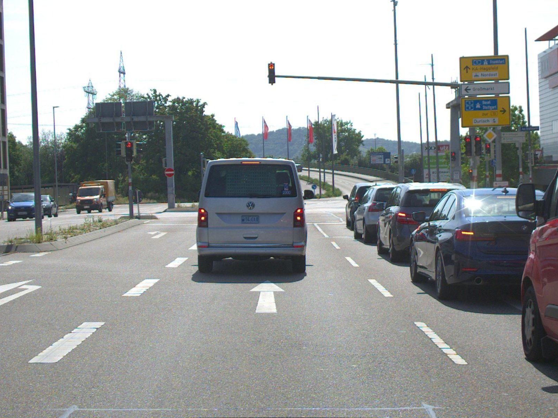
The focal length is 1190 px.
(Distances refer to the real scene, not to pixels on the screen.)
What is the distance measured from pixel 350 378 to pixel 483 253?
5849 mm

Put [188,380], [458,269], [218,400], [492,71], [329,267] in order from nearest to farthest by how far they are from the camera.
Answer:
1. [218,400]
2. [188,380]
3. [458,269]
4. [329,267]
5. [492,71]

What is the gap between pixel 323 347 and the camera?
10900mm

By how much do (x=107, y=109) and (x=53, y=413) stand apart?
67730mm

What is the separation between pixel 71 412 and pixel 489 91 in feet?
137

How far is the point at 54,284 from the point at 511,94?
108 ft

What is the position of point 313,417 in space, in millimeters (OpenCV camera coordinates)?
(222, 1354, 7831)

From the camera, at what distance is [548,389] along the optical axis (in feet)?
29.1

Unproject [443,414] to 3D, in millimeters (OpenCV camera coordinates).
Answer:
(1092, 1360, 7964)

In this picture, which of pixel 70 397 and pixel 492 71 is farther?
pixel 492 71

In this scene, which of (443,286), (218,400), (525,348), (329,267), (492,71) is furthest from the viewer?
(492,71)

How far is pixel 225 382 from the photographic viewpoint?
910 centimetres

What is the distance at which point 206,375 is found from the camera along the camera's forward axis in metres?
9.57

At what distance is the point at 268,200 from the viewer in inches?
769

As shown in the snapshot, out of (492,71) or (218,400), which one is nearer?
(218,400)

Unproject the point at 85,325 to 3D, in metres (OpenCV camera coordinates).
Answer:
(-2.06, 1.24, 12.72)

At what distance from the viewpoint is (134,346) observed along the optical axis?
11.1m

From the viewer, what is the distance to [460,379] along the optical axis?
9.21 m

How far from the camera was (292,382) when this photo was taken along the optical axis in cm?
910

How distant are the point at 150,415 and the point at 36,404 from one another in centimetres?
87

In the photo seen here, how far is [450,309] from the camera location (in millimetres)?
14364

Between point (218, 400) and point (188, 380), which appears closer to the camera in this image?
point (218, 400)

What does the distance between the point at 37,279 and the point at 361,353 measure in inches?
355
